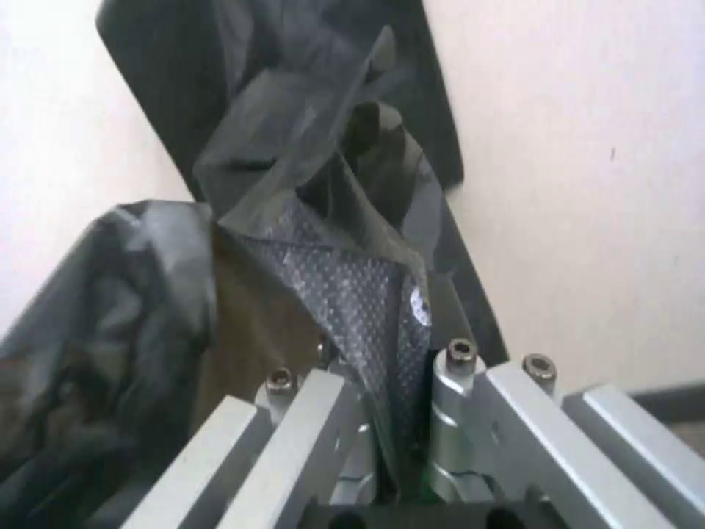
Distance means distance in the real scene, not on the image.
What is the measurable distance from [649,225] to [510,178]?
0.575 ft

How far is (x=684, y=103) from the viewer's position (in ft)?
1.144

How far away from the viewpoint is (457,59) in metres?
0.347

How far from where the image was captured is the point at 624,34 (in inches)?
12.71

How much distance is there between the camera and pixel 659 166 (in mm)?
381

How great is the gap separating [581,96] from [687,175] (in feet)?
0.486

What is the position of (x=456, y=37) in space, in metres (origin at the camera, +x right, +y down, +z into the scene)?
(0.096, -0.162, 0.337)

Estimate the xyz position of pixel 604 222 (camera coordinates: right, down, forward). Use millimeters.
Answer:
(296, -38, 420)

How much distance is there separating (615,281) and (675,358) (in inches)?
6.24

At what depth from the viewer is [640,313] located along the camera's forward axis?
1.575 feet

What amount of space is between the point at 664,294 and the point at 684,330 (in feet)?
0.221

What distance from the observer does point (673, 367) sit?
0.519 metres

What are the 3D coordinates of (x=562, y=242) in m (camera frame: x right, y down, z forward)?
(0.258, -0.020, 0.441)

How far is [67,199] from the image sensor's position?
1.633ft

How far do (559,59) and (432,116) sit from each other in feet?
0.404

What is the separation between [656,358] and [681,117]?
0.290 m

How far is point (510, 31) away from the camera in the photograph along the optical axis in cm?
33.0

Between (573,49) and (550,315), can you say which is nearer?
(573,49)

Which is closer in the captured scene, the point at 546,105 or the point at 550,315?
the point at 546,105

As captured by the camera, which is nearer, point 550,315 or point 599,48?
point 599,48

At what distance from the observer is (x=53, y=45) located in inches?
15.54
